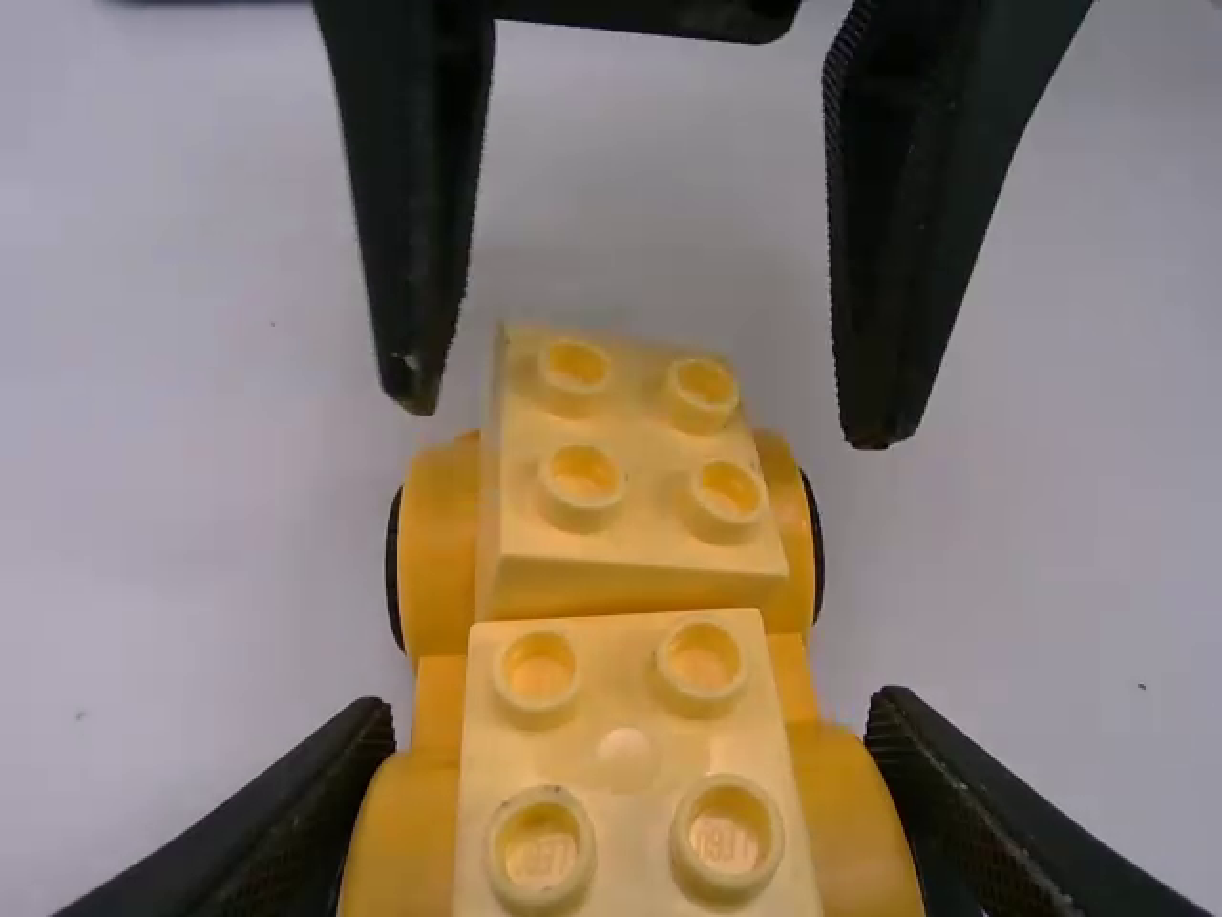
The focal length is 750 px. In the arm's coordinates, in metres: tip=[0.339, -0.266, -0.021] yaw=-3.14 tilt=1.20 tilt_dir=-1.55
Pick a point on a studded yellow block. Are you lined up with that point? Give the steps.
Studded yellow block: pixel (625, 778)
Going straight down, the gripper lands at: (631, 736)
Offset right in the picture: about 0.000 m
Offset up in the picture: about -0.013 m
Picture right, in the arm's axes = (cos(yaw), sin(yaw)) = (cos(-3.14), sin(-3.14)) = (-1.000, -0.002)
Picture up, in the arm's axes = (-sin(yaw), cos(yaw)) = (0.002, -1.000)
Move = offset right * picture right + offset up * picture up = 0.000 * (-1.000, -0.002) + (-0.013) * (0.002, -1.000) = (0.000, 0.013) m
Goal = tip + move = (0.339, -0.266) + (0.000, 0.013) = (0.339, -0.253) m
Distance to move = sqrt(0.000^2 + 0.013^2) = 0.013 m
Lined up (within 0.02 m)? 0.013 < 0.02, so yes
